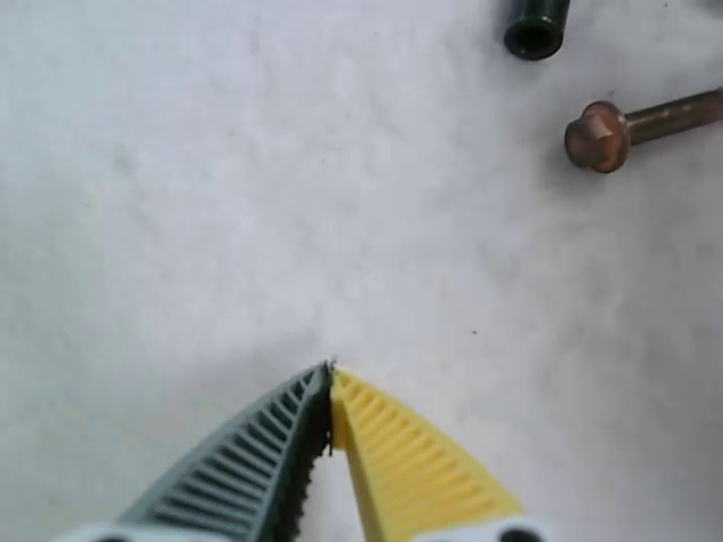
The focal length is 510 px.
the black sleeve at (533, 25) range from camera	162 mm
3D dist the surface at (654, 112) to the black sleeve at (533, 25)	46 mm
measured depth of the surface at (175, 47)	176 mm
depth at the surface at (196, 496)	86 mm
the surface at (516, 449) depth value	139 mm
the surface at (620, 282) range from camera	149 mm
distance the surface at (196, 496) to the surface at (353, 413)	37 mm
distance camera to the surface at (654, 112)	153 mm
